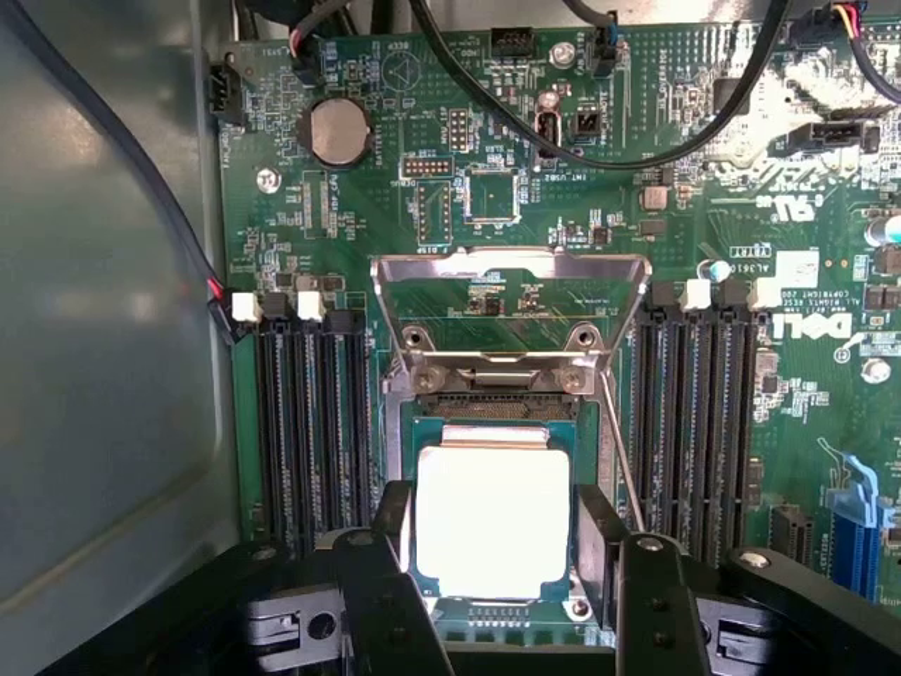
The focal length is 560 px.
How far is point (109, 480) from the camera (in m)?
0.132
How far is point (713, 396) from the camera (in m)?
0.179
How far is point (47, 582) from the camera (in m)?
0.113
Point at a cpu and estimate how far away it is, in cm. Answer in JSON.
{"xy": [493, 523], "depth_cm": 14.1}
